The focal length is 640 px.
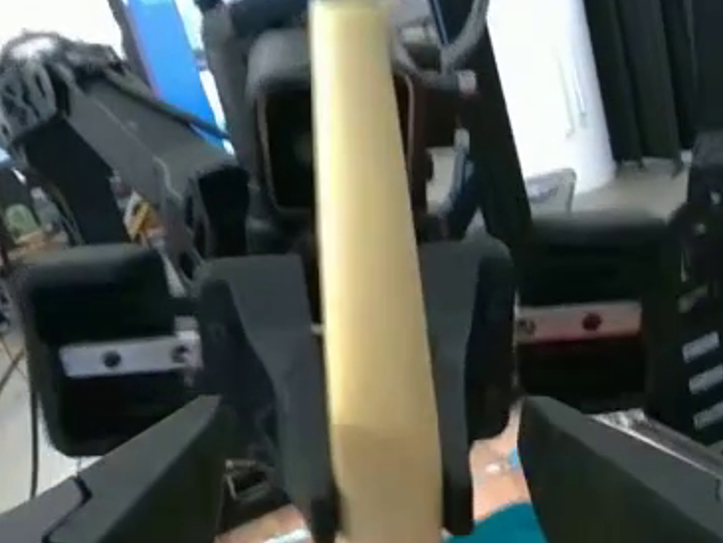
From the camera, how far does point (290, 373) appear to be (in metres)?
0.145

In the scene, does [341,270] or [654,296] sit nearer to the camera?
[341,270]

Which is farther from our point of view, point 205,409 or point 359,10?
point 359,10

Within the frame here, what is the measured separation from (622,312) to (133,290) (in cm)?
14.3

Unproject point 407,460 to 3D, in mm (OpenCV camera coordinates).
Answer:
(8, 34, 113)

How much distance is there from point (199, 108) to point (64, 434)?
2.459ft

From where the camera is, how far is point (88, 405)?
18.5cm

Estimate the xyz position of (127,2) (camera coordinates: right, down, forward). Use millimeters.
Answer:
(-292, -333, 795)

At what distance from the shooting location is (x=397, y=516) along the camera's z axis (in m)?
0.114

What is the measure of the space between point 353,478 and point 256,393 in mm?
50

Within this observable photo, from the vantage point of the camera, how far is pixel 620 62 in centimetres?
441.2

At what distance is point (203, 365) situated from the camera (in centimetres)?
17.5

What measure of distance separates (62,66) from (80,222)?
0.132 meters

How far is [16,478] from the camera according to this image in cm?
281.8

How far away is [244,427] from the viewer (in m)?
0.170

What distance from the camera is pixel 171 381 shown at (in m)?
0.191

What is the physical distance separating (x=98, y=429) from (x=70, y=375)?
2.0cm

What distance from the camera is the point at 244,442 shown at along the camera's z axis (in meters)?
0.173

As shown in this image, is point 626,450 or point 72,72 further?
point 72,72

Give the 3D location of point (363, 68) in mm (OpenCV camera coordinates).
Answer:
(0, -41, 133)

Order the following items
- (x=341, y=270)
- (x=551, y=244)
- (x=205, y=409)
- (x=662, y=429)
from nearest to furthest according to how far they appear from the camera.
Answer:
(x=205, y=409) → (x=341, y=270) → (x=551, y=244) → (x=662, y=429)

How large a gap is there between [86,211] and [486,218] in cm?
35.2

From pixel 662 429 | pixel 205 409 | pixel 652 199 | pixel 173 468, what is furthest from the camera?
pixel 652 199
